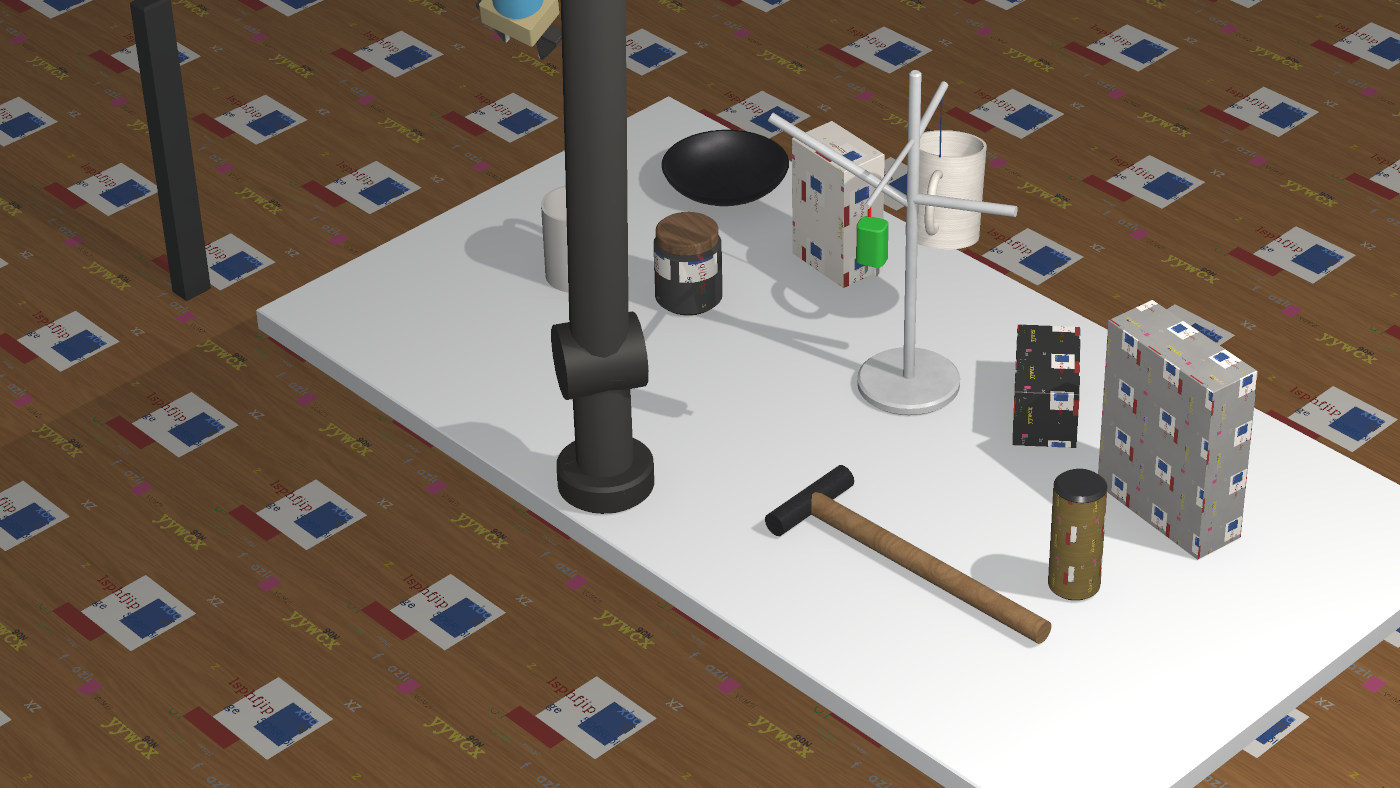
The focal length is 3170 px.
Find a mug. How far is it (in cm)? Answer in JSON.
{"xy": [950, 182], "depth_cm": 342.4}
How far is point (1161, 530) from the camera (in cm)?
328.1
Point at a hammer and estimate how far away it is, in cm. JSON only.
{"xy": [900, 551], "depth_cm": 323.4}
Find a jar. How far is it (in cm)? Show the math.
Position in the image: (688, 263)
Edge pixels: (686, 212), (689, 314)
Size in the image = sqrt((689 - 686)**2 + (314 - 212)**2) = 102 px
Real size ~ 11.5 cm
Distance from the camera = focal length * real size / size in the image = 3170 * 11.5 / 102 = 357.4 cm
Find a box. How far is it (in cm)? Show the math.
Position in the image: (1046, 386)
Edge pixels: (1015, 384), (1079, 387)
Size in the image = sqrt((1079 - 1015)**2 + (387 - 384)**2) = 64 px
Real size ~ 6.8 cm
Distance from the camera = focal length * real size / size in the image = 3170 * 6.8 / 64 = 336.8 cm
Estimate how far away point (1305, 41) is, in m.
5.304
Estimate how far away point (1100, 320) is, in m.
4.676
